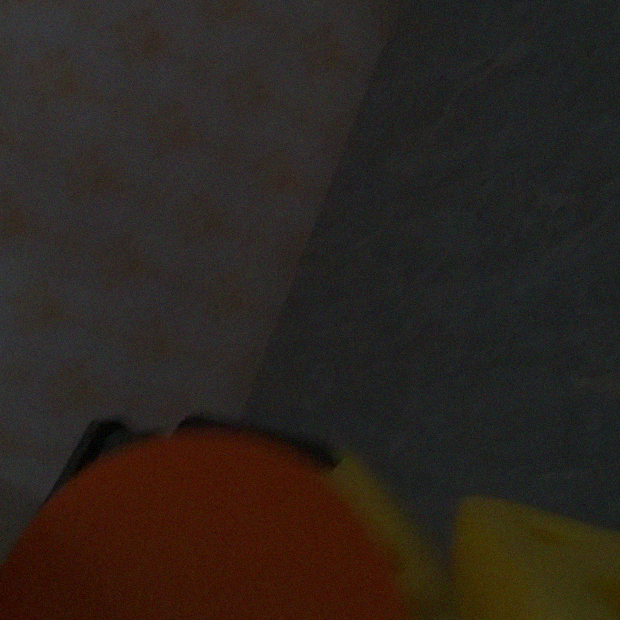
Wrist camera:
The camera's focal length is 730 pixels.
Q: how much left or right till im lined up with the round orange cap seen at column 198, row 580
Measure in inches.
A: The lateral move that lines the hand up with the round orange cap seen at column 198, row 580 is 0.1 inches left.
